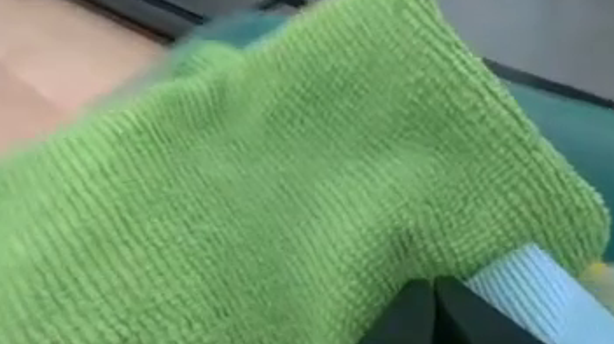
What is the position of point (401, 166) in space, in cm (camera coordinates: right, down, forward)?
(1.9, -0.1, 11.2)

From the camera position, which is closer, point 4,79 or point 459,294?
point 459,294

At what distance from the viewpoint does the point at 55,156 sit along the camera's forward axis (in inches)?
5.05

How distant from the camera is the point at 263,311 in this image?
0.352ft

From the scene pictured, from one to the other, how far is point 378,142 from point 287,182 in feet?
0.068

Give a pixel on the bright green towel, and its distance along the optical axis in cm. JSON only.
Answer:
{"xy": [177, 236], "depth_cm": 11.5}

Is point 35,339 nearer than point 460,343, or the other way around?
point 460,343

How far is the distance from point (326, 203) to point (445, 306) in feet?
0.116

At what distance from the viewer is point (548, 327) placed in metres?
0.085

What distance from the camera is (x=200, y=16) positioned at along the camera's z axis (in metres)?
0.314

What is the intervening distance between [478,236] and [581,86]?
1.678 meters

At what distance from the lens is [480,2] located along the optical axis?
200.3 centimetres

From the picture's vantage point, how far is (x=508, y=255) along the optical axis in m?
0.100

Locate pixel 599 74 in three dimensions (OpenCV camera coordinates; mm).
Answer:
(862, -291, 1598)

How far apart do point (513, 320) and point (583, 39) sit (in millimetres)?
1914

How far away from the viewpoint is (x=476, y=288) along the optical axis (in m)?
0.098

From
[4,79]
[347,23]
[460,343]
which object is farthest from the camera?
[4,79]

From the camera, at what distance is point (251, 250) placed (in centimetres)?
11.3
